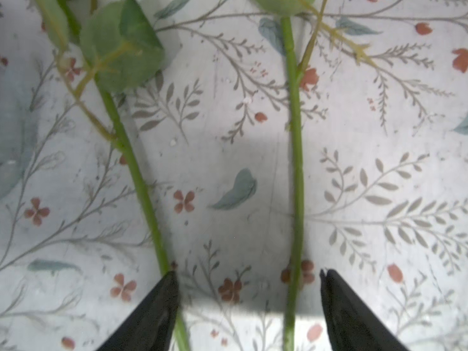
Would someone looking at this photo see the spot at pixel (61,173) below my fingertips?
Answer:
No.
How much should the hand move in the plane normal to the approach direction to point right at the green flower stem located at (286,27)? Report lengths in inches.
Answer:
Go 0.8 inches to the right and 3.7 inches up.
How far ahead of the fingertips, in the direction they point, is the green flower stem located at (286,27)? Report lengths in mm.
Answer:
65 millimetres in the pointing direction.
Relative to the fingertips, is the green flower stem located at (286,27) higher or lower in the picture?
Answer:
In the picture, the green flower stem located at (286,27) appears higher than the fingertips.
